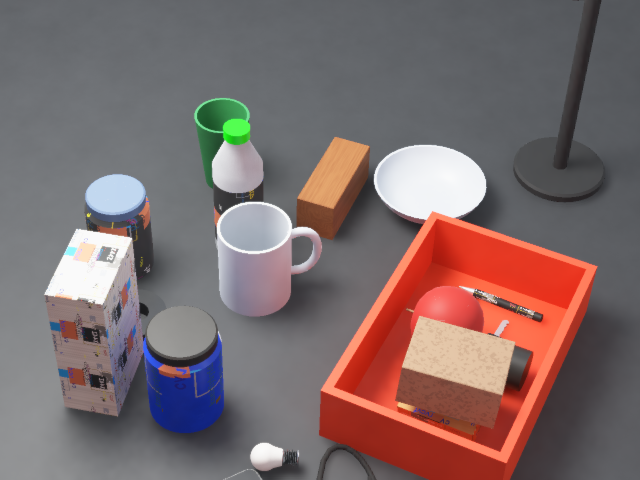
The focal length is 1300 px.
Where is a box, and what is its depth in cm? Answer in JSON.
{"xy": [96, 321], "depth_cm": 127.9}
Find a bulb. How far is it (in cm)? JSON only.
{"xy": [272, 457], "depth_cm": 132.2}
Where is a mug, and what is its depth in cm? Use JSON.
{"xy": [258, 271], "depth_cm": 143.9}
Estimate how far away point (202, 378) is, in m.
1.310
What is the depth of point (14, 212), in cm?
160.4
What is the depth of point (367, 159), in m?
1.634
